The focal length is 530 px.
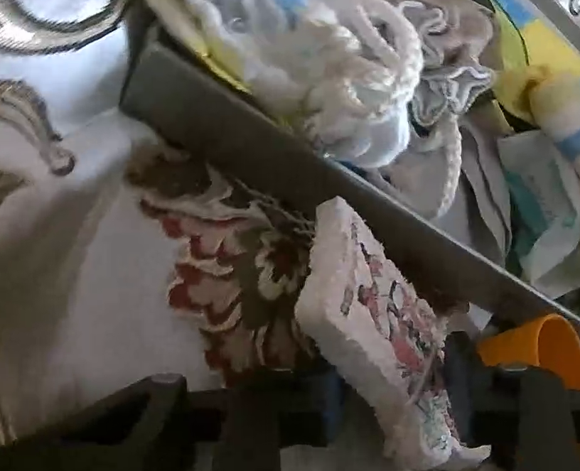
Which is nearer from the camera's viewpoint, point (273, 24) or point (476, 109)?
point (273, 24)

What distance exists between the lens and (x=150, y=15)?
5.41 inches

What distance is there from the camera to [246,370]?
14.1cm

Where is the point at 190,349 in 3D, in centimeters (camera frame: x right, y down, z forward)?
(-2.6, 2.9, 13.3)

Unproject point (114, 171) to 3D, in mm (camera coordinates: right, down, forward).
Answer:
(-46, -16, 133)

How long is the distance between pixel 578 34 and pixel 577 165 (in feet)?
0.697

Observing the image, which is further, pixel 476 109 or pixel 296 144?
pixel 476 109

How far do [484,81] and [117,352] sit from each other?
13.4cm

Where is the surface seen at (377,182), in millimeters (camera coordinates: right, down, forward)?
(27, -17, 167)

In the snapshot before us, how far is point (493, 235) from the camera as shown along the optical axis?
21.6 cm

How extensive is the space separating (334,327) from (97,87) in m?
0.087

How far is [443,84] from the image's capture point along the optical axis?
15.8cm

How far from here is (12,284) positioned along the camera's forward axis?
9.2cm

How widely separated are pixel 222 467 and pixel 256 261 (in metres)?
0.090

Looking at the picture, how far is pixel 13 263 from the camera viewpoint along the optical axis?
9.2cm

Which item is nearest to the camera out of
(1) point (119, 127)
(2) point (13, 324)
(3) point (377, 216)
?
(2) point (13, 324)

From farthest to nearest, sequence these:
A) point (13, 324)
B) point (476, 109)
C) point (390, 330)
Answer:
point (476, 109) → point (390, 330) → point (13, 324)

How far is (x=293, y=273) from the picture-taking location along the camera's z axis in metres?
0.164

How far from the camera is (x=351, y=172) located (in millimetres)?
157

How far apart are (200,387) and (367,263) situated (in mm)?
52

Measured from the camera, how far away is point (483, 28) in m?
0.183

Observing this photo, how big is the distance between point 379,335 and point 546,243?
131 millimetres

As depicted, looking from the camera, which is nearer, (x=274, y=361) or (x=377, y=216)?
(x=274, y=361)
